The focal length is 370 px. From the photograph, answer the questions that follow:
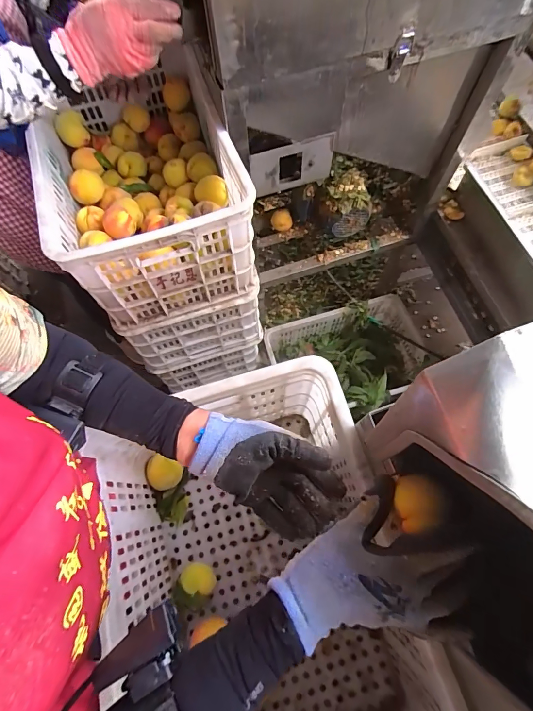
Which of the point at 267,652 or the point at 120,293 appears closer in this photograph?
the point at 267,652

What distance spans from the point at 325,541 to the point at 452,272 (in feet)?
4.047

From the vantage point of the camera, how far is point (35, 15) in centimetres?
65.1

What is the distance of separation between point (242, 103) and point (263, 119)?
72 millimetres

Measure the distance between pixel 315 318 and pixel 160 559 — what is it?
0.969 meters

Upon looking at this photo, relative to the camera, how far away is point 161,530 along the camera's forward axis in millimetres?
667

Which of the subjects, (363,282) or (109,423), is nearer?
(109,423)

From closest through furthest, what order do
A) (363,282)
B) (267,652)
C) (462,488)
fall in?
(267,652)
(462,488)
(363,282)

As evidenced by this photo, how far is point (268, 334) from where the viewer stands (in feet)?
4.501

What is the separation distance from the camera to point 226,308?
0.885m

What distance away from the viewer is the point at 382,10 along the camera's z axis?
57.3cm

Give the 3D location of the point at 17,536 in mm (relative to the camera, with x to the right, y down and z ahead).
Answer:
(-150, 109, 221)

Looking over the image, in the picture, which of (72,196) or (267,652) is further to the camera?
(72,196)

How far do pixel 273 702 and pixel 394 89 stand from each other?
3.791 feet

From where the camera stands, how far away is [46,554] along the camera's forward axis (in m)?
0.238

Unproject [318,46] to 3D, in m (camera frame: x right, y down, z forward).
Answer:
(0.082, -0.492, 0.582)

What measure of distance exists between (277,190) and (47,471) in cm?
82.7

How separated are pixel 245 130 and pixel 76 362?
1.869 ft

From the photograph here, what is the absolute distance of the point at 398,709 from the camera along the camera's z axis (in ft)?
1.853

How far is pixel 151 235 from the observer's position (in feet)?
1.930

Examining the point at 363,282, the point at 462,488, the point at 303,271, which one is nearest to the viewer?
the point at 462,488

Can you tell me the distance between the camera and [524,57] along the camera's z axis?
1245mm

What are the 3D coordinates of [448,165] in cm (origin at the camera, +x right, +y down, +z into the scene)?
(50.0, -52.2, 100.5)
